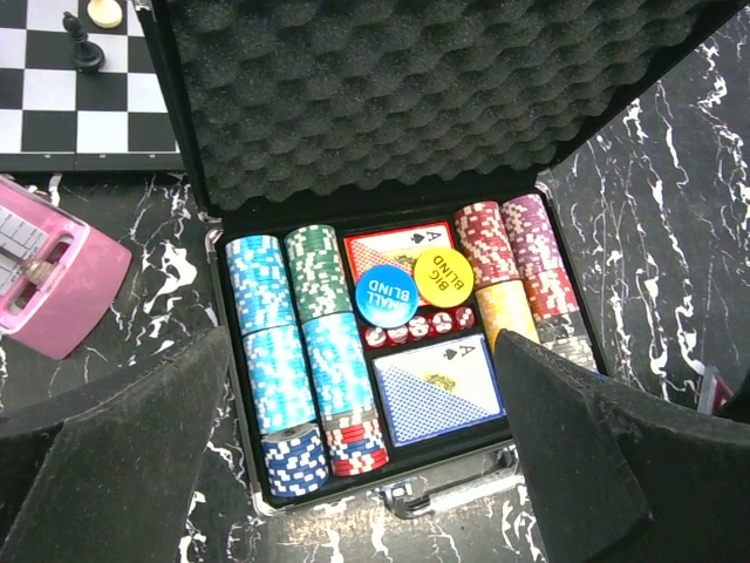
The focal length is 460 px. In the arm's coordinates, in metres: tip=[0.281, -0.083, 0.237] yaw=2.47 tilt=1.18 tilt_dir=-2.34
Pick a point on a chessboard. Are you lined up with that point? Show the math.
Chessboard: at (68, 120)
Spot straight below the gripper: (303, 385)
Offset right in the picture ≈ -0.186 m
Offset up in the picture ≈ 0.194 m
Picture right, in the arm's axes = (cos(yaw), sin(yaw)) = (cos(2.47), sin(2.47)) = (-0.783, 0.622)
Picture up, in the arm's axes = (-sin(yaw), cos(yaw)) = (-0.622, -0.783)
Move = offset right × picture right + offset up × picture up = -0.186 × (-0.783, 0.622) + 0.194 × (-0.622, -0.783) = (0.025, -0.268) m
Goal = tip + move = (0.281, -0.083) + (0.025, -0.268) = (0.306, -0.351) m
Length of the move = √(0.025² + (-0.268)²) = 0.269 m
Lined up (within 0.02 m)? 0.269 ≥ 0.02, so no
